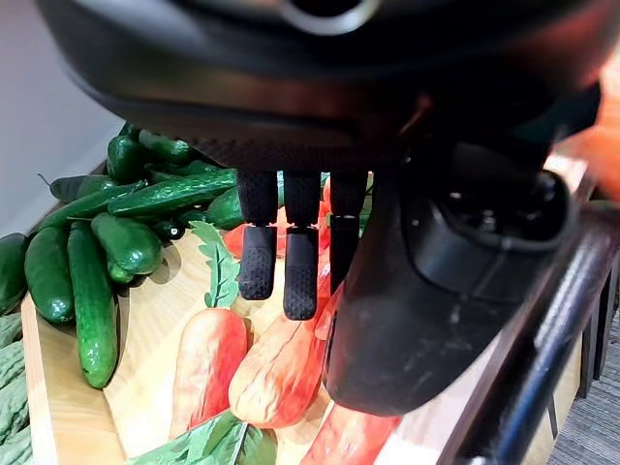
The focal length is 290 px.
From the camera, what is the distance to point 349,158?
7.2 cm

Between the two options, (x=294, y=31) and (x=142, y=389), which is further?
(x=142, y=389)

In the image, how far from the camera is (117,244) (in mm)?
294

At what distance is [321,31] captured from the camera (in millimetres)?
39

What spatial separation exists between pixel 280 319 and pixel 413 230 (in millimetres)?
124

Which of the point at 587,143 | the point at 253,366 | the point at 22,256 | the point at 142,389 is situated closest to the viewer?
the point at 587,143

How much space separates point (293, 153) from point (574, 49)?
0.054 m

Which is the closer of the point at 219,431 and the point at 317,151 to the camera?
the point at 317,151

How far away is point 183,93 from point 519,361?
11.3 centimetres

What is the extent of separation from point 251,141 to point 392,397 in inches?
2.96

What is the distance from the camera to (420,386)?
7.6 centimetres

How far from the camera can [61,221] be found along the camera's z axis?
37.4 cm

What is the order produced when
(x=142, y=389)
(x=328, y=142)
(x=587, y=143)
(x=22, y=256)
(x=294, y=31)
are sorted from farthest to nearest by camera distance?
(x=22, y=256) → (x=142, y=389) → (x=587, y=143) → (x=328, y=142) → (x=294, y=31)

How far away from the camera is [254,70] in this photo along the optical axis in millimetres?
43

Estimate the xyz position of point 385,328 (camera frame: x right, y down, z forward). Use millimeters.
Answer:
(14, 19, 67)

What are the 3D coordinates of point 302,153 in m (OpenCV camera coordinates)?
(-0.005, -0.022, 0.072)

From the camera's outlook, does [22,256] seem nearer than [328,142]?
No

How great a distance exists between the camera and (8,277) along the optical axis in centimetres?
30.9

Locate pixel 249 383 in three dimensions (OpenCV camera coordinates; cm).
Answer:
(-3.7, 6.9, 14.6)

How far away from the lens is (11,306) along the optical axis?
0.987 ft

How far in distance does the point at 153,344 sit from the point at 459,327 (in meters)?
0.277

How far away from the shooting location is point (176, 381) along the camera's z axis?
186 mm

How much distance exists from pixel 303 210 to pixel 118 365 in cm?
24.9
